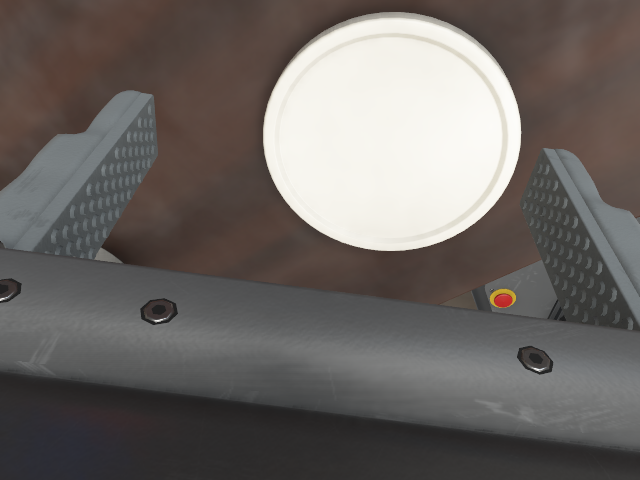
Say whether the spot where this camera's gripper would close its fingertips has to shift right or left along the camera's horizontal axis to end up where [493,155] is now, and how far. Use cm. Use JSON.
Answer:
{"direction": "right", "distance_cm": 6.3}

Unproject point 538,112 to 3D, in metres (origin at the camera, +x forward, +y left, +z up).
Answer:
(0.215, -0.086, 0.050)

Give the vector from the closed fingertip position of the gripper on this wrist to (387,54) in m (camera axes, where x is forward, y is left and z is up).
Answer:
(0.041, -0.018, 0.042)

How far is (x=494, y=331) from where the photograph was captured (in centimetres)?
7.6

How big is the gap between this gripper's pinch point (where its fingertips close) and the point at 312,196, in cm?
8.3

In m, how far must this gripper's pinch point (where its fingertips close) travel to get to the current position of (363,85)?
0.060

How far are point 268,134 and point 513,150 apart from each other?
9.9 centimetres

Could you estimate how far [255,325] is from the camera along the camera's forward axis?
0.072 metres

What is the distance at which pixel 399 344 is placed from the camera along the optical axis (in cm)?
7.2

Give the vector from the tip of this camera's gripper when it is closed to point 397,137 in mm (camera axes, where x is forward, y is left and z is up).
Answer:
(60, -24, 15)

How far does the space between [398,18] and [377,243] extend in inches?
3.91

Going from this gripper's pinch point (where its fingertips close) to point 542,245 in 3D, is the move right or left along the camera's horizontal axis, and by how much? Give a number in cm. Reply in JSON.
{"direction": "right", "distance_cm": 5.2}

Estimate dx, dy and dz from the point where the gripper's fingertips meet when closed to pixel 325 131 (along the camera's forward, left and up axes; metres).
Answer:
(0.062, 0.005, 0.018)

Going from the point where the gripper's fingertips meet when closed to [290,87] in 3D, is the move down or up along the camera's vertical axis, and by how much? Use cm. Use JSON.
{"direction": "up", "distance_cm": 3.3}

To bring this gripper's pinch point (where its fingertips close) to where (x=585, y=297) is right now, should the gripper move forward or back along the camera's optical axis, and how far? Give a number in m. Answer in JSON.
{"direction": "back", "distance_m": 0.040}

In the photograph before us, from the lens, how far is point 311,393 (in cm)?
6.5

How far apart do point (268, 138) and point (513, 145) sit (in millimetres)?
98

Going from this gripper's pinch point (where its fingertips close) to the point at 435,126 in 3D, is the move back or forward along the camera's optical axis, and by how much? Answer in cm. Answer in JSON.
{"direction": "forward", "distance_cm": 5.5}

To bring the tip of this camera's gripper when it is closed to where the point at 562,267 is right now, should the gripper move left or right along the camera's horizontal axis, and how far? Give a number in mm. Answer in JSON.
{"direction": "right", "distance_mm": 52}

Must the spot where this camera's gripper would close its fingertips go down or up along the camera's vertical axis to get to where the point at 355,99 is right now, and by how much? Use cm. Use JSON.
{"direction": "up", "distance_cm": 2.9}
